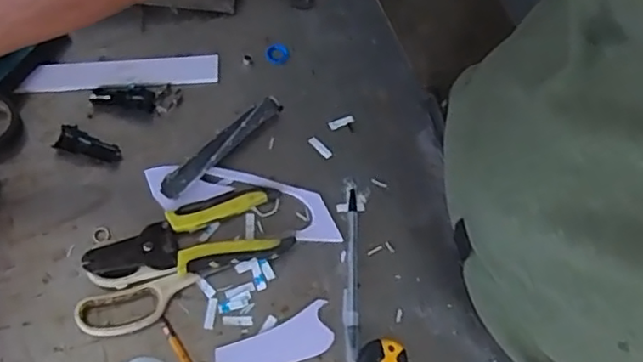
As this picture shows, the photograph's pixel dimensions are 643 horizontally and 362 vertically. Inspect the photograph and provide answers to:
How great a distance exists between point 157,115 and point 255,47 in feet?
0.43

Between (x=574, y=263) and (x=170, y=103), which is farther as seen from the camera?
(x=170, y=103)

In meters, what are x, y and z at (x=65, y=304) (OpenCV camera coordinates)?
(-0.211, 0.103, 0.480)

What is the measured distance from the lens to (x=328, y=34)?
0.64 metres

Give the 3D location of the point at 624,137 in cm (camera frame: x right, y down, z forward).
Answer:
(14.6, -2.2, 32.0)

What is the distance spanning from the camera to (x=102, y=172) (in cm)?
53.7

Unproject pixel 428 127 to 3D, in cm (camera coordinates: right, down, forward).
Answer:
(10.3, -5.3, 61.4)

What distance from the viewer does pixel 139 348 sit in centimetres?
48.2

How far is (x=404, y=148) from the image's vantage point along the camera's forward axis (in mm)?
602

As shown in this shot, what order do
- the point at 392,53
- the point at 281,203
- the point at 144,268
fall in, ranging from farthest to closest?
the point at 392,53 → the point at 281,203 → the point at 144,268

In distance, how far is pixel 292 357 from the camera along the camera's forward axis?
493mm

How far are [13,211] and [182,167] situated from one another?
0.16m

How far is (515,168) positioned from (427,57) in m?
1.39

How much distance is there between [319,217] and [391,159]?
9.7cm

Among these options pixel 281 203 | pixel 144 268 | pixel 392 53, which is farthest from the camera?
pixel 392 53

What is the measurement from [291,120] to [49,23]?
266mm

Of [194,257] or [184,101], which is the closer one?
[194,257]

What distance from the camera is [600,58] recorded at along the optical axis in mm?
343

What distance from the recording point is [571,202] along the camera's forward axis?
0.34 metres

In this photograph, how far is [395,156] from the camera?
595 mm

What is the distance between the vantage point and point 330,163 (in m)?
0.57

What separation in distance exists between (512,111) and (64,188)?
37.8 centimetres
